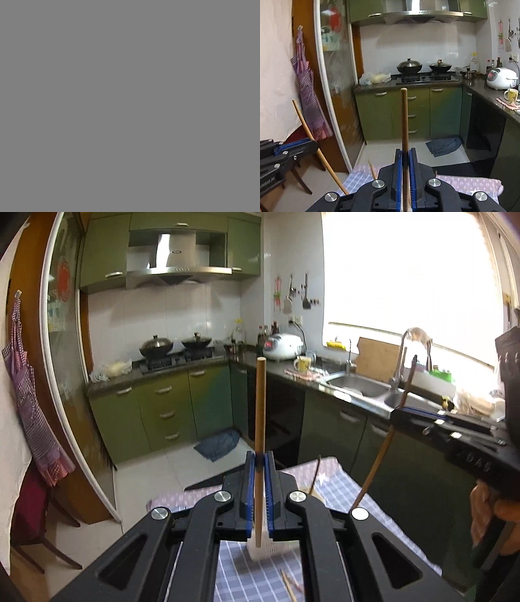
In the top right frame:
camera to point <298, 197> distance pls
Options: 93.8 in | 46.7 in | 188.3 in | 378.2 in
46.7 in
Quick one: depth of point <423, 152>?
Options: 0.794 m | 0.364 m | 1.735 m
1.735 m
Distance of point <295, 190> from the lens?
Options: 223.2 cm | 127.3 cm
127.3 cm
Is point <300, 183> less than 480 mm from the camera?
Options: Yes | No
No
